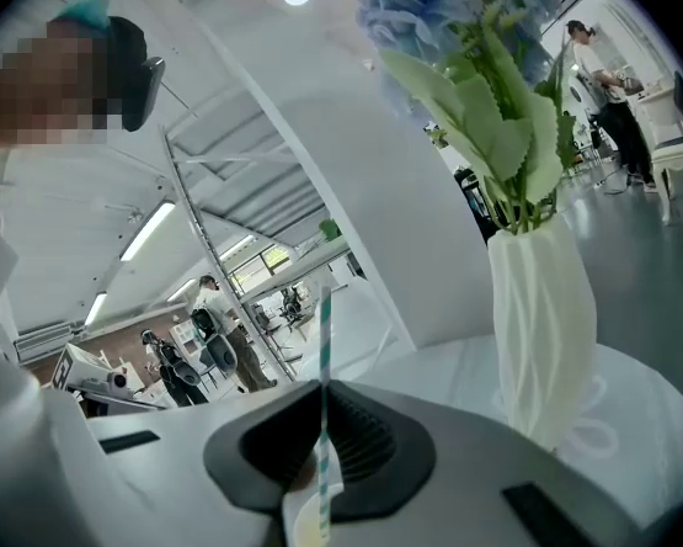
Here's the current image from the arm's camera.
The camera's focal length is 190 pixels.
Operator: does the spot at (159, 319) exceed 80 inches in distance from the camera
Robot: Yes
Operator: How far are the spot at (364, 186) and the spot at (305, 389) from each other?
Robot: 13.6 inches
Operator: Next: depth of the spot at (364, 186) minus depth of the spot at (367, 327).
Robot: -21.9 inches
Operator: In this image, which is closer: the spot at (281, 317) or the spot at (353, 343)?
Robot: The spot at (353, 343)
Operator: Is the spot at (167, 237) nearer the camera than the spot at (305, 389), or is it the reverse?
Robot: The spot at (305, 389)
